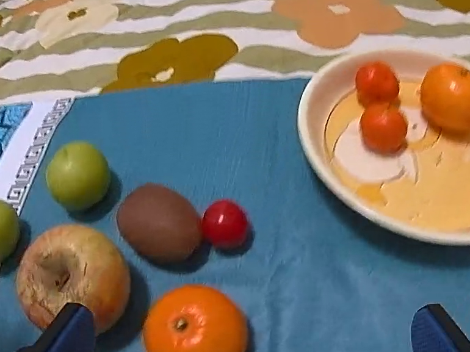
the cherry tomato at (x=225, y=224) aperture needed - 3.1 cm
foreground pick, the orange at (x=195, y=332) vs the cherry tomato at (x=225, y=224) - The orange
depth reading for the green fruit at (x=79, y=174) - 25.3 cm
